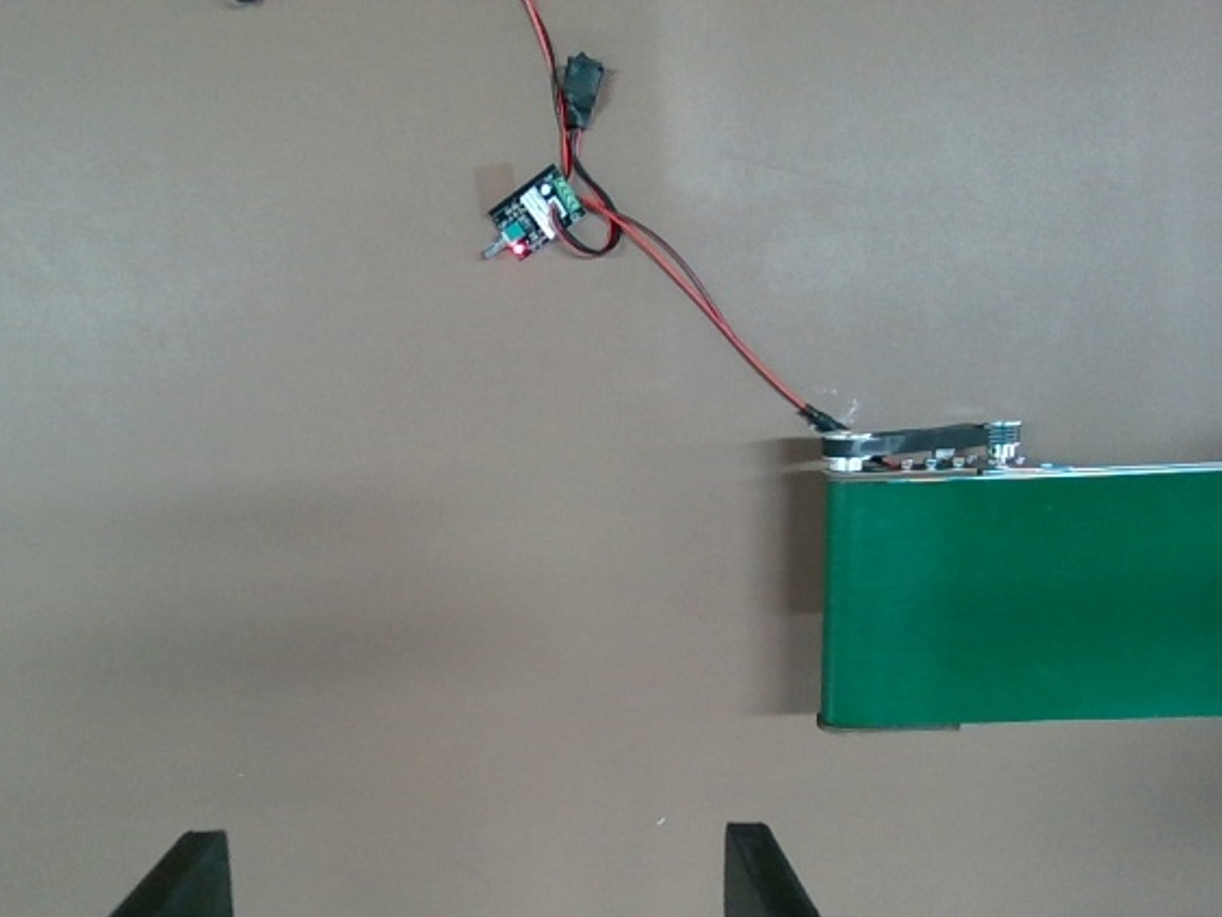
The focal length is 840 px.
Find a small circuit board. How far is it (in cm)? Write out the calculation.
Position in the image: (540, 207)
Edge pixels: (486, 249), (570, 189)
Size in pixels = √((570 - 486)² + (249 - 189)²) = 103 px
Actual size ≈ 6.2 cm
Depth = focal length × actual size / size in pixels = 840 × 6.2 / 103 = 50.6 cm
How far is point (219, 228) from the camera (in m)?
0.523
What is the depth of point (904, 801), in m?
0.586
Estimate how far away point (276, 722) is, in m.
0.593
